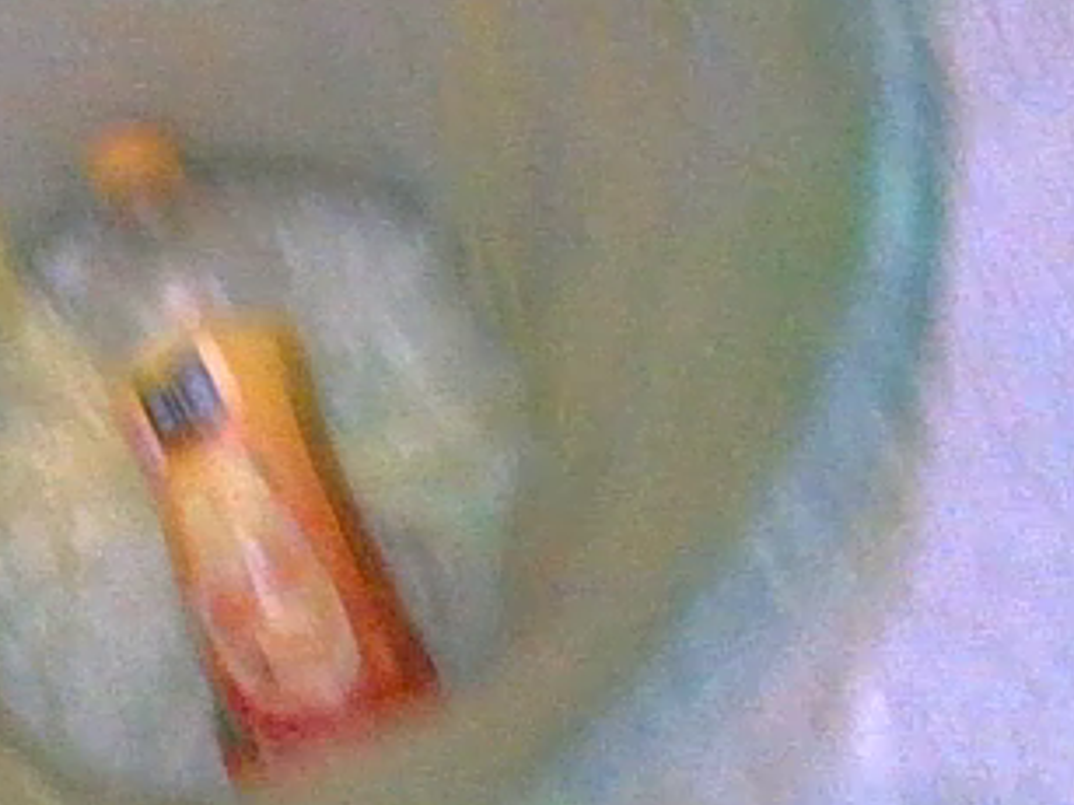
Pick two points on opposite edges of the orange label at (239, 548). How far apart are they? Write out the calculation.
Physical size: about 5.0 cm
Edge pixels: (179, 573), (350, 502)
Apparent size = sqrt((350 - 179)^2 + (573 - 502)^2) = 185 px
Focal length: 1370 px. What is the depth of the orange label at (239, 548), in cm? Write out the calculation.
Distance = focal length * physical size / apparent size = 1370 * 5.0 / 185 = 37.0 cm
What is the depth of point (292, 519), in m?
0.370
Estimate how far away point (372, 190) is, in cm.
45.8
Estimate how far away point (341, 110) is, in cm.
41.1
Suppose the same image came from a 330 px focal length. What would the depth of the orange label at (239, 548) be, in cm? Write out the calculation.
Distance = focal length * physical size / apparent size = 330 * 5.0 / 185 = 8.9 cm
